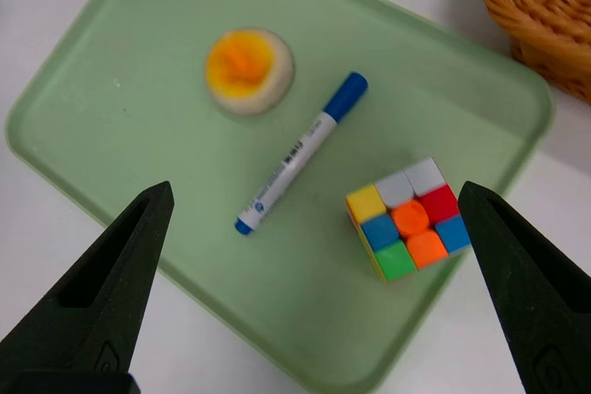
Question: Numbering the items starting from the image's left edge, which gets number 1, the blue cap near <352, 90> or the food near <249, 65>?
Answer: the food

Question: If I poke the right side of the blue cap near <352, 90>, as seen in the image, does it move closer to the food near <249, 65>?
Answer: yes

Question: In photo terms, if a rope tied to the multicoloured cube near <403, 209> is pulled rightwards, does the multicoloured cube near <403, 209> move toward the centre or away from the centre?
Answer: away from the centre

